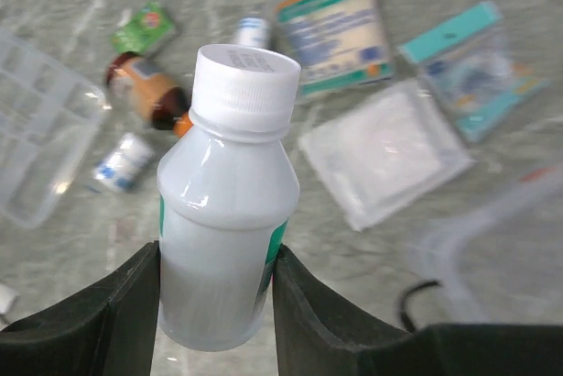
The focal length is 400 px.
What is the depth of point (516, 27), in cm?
32.7
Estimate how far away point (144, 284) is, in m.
0.113
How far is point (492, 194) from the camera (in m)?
0.324
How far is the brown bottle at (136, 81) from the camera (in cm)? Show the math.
Real size ≈ 7.8 cm
Opposite edges: (113, 61), (180, 118)
Size in pixels = √((180 − 113)² + (118 − 61)²) = 88 px
Distance from the camera = focal length × real size ÷ size in pixels = 400 × 7.8 ÷ 88 = 35.5 cm
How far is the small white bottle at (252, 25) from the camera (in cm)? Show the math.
Real size ≈ 2.7 cm
Opposite edges: (239, 23), (270, 28)
Size in pixels = √((270 − 239)² + (28 − 23)²) = 31 px
Distance from the camera = focal length × real size ÷ size in pixels = 400 × 2.7 ÷ 31 = 34.8 cm
